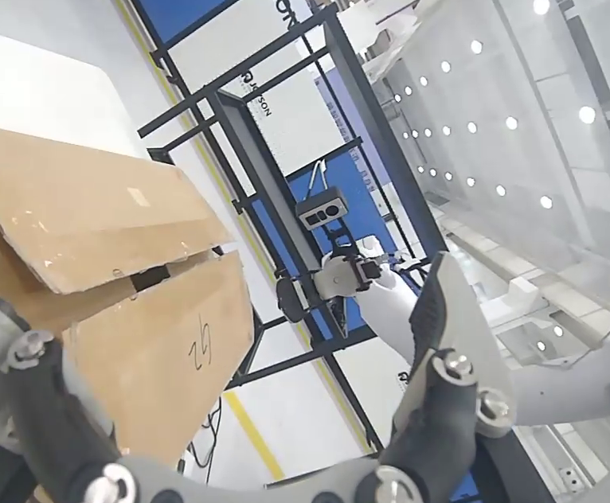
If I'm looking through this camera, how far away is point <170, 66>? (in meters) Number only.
2.90
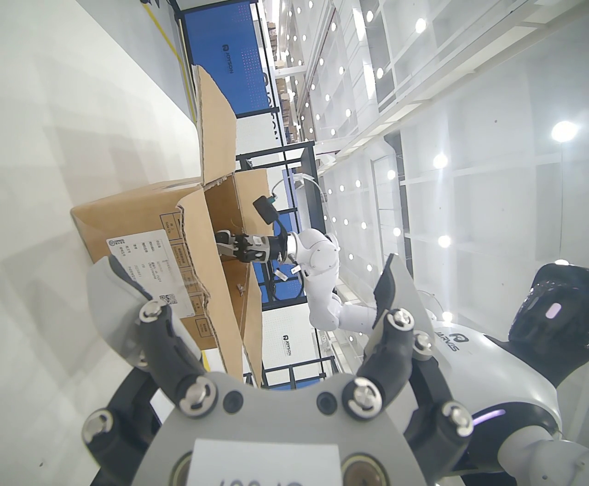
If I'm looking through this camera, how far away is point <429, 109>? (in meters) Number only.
4.04
